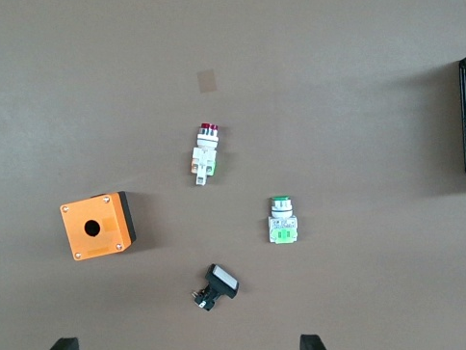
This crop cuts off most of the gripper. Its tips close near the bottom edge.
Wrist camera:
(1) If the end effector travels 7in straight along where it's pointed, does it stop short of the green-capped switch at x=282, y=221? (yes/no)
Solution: Yes
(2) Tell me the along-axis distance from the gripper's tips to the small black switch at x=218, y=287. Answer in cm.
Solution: 35.1cm or so.
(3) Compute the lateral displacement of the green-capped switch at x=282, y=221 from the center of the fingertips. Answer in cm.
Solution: Just about 10.1cm right.
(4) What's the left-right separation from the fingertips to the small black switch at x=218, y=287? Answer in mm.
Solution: Something like 13mm right.
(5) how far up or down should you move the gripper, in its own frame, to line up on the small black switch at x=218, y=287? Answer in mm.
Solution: Shift 86mm down.
